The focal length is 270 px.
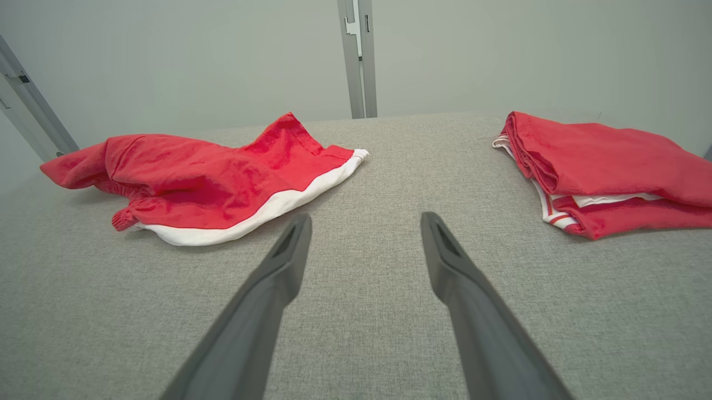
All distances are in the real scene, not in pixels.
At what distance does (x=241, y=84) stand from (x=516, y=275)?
2.636 feet

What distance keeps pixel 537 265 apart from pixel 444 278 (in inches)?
6.81

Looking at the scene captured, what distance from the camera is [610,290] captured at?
0.626 feet

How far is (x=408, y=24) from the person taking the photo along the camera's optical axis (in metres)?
0.647

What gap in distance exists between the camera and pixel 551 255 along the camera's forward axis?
216mm

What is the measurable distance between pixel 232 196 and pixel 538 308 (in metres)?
0.270

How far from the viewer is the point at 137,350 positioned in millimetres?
197

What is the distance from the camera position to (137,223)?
271 millimetres

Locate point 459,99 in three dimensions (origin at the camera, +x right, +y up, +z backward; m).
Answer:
(0.280, 0.274, -0.741)

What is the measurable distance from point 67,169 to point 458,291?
0.451 meters

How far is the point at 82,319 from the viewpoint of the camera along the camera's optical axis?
0.716 ft

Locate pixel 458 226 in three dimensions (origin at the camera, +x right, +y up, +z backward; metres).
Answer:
(0.092, -0.024, -0.245)

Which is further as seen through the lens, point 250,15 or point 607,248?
point 250,15

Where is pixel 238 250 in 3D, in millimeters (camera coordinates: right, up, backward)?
(-106, -46, -250)

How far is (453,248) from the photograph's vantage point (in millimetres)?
90

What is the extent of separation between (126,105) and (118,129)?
0.335ft

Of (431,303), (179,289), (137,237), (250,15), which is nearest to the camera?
(431,303)

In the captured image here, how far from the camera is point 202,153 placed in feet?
0.951

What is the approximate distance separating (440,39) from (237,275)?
69.7cm

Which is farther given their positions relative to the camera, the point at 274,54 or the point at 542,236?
the point at 274,54

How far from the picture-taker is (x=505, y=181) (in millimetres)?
288

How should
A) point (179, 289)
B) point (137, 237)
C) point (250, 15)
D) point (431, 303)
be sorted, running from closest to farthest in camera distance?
point (431, 303) → point (179, 289) → point (137, 237) → point (250, 15)

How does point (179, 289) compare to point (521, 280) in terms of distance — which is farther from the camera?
point (179, 289)
